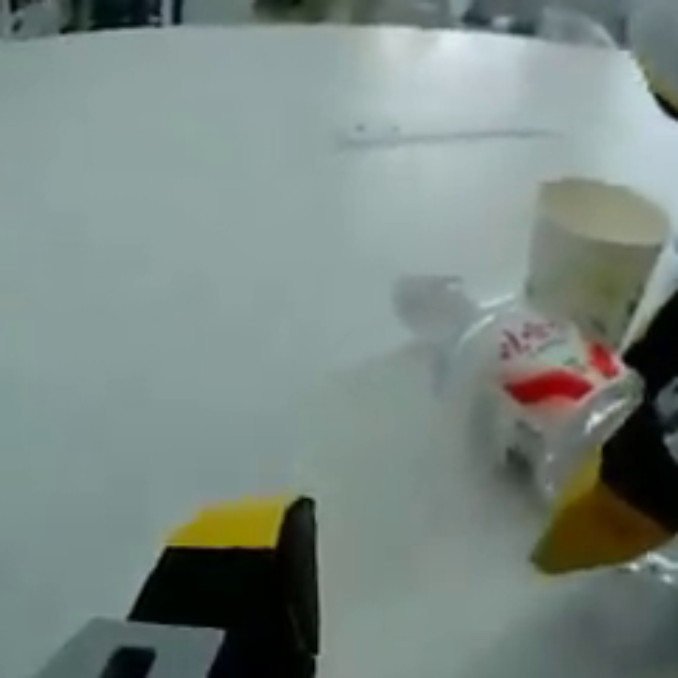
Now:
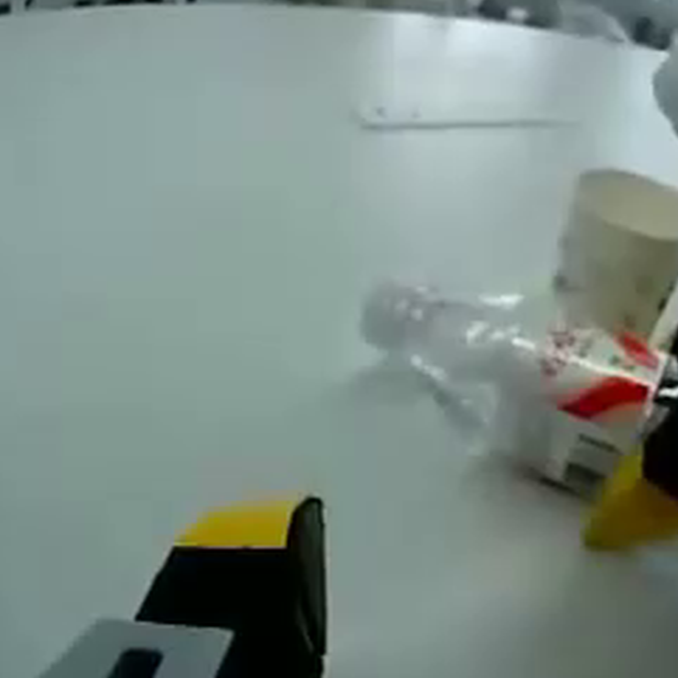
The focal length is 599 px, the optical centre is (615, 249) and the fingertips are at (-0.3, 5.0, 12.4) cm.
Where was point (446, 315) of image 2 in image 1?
[432, 327]
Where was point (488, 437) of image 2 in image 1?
[475, 446]
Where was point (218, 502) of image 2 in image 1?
[211, 502]
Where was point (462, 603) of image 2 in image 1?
[452, 608]
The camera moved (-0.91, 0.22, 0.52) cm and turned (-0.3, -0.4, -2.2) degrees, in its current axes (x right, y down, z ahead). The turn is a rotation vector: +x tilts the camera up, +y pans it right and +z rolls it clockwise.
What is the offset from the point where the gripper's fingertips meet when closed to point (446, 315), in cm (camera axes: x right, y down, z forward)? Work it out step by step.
Same point in image 1: (432, 327)
Lens distortion: too large to triangulate
Depth by eye ≈ 23.7 cm
Right of the camera ≈ -6.9 cm
Down from the camera ≈ 2.7 cm
From the fingertips = (right, down, depth) − fingertips = (-6.9, 2.7, 23.7) − (-0.3, 5.0, 12.4) = (-6.6, -2.3, 11.3) cm
Between the fingers? no
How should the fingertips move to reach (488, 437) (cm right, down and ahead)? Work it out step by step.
Same point in image 1: (475, 446)
Lens distortion: too large to triangulate
Depth by eye ≈ 22.6 cm
Right of the camera ≈ -5.1 cm
Down from the camera ≈ 7.5 cm
From the fingertips = (right, down, depth) − fingertips = (-5.1, 7.5, 22.6) − (-0.3, 5.0, 12.4) = (-4.8, 2.5, 10.2) cm
Between the fingers? no
